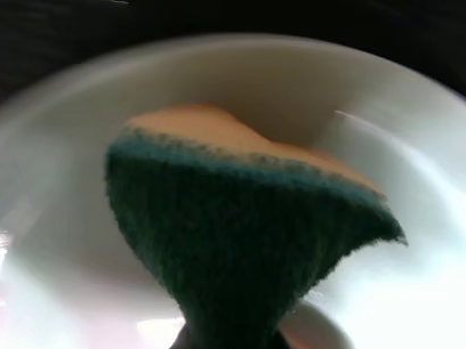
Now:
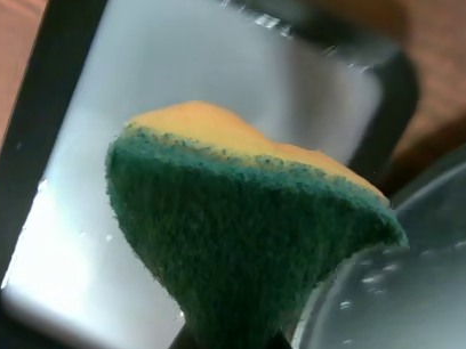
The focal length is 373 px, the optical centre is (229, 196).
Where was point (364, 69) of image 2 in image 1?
out of view
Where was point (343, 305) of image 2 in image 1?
out of view
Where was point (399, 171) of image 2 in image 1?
out of view
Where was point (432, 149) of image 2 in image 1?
out of view
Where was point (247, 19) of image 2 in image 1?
out of view
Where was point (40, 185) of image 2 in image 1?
out of view
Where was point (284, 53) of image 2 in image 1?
out of view
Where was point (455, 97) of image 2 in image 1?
out of view
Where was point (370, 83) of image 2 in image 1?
out of view
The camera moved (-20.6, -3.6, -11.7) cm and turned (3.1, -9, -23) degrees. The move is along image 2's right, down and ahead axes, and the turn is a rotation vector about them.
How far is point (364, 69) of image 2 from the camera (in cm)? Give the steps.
Match in image 1: out of view, so can't triangulate
Depth ≈ 20.8 cm
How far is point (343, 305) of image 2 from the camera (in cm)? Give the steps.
Match in image 1: out of view, so can't triangulate
Depth ≈ 23.8 cm
